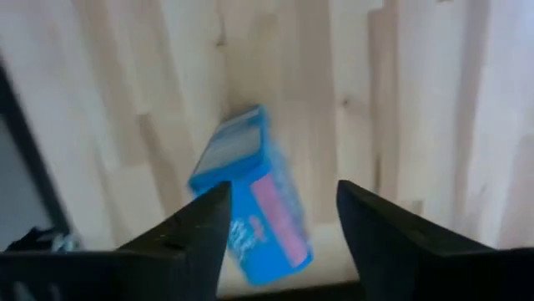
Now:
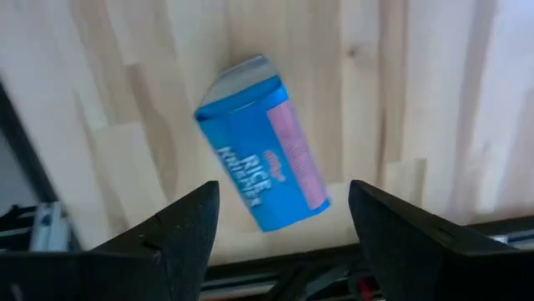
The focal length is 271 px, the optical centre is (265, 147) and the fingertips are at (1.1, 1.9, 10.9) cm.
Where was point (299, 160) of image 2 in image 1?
[281, 222]
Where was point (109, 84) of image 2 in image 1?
[122, 131]
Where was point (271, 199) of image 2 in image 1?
[255, 256]
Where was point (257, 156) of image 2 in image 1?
[243, 220]
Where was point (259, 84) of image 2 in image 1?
[245, 160]
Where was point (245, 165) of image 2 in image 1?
[232, 228]
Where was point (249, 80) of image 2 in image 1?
[238, 152]
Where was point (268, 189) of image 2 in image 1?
[252, 249]
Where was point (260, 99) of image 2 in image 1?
[246, 172]
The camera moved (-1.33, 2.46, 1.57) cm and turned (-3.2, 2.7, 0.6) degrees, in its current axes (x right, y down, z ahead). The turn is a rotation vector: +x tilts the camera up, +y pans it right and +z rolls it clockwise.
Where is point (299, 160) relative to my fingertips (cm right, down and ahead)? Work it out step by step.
Match in image 1: (281, 222)
Lens distortion: small
Corrected for the turn = (281, 222) rotated by (3.2, -2.7, -0.6) degrees = (269, 206)
Shift in y = 206 - 160 = 46 px
Pixels from centre = 206 - 147 = 59 px
Depth = (focal length · move down - pixels from centre · move ahead) / shift = (271 · 2.46 - 59 · 1.57) / 46 = (666.66 - 92.63) / 46 = 574.03 / 46 = 12.5 cm
Right of the camera = (x - centre x) · depth / focal length = (299 - 265) · 12.5 / 271 = 1.6 cm
Down from the camera = (y - centre y) · depth / focal length = (160 - 147) · 12.5 / 271 = 0.6 cm
From the fingertips = (right, down, depth) - fingertips = (1.6, 0.6, 12.5) - (1.1, 1.9, 10.9) = (0.5, -1.3, 1.6) cm
Would the fingertips close on that exact spot? no
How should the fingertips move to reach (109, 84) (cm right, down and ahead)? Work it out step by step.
Match in image 1: (122, 131)
Lens distortion: small
Corrected for the turn = (122, 131) rotated by (3.2, -2.7, -0.6) degrees = (104, 117)
Shift in y = 117 - 84 = 33 px
Pixels from centre = 117 - 147 = -30 px
Depth = (focal length · move down - pixels from centre · move ahead) / shift = (271 · 2.46 - (-30) · 1.57) / 33 = (666.66 - (-47.1)) / 33 = 713.76 / 33 = 21.6 cm
Right of the camera = (x - centre x) · depth / focal length = (109 - 265) · 21.6 / 271 = -12.4 cm
Down from the camera = (y - centre y) · depth / focal length = (84 - 147) · 21.6 / 271 = -5.0 cm
From the fingertips = (right, down, depth) - fingertips = (-12.4, -5.0, 21.6) - (1.1, 1.9, 10.9) = (-13.5, -6.9, 10.7) cm
Would the fingertips close on that exact spot? no
